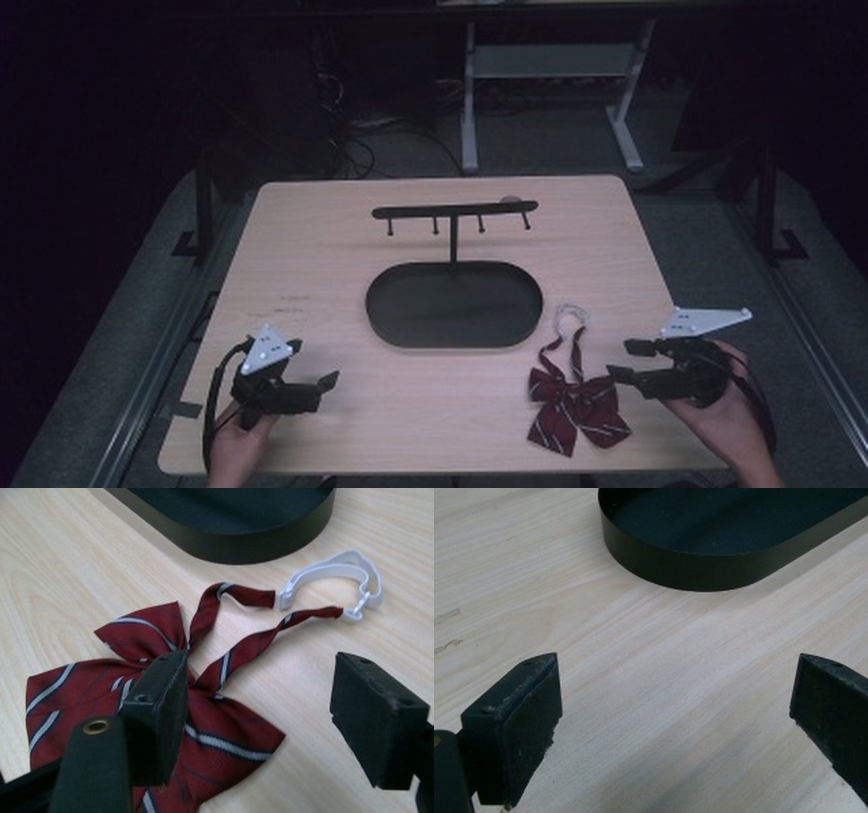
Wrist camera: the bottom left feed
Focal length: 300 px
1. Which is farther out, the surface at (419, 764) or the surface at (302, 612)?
surface at (302, 612)
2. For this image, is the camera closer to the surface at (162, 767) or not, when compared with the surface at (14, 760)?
Yes
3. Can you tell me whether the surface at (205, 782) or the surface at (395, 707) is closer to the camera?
surface at (395, 707)
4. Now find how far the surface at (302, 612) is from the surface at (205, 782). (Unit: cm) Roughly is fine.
12
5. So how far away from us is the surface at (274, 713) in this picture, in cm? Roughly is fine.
17
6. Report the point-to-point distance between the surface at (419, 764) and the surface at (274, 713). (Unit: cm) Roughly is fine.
10
